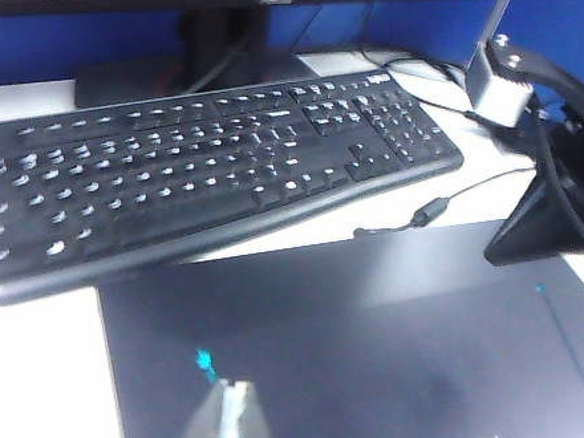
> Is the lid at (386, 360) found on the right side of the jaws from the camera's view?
Yes
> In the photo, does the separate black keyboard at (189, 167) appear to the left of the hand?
Yes
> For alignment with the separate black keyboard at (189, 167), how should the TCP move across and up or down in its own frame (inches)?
Left by 2.9in, down by 6.2in
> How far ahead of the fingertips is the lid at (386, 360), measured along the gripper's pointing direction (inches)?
7.9in
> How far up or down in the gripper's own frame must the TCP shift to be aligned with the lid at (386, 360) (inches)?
Down by 8.5in
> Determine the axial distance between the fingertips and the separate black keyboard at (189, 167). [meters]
0.333m
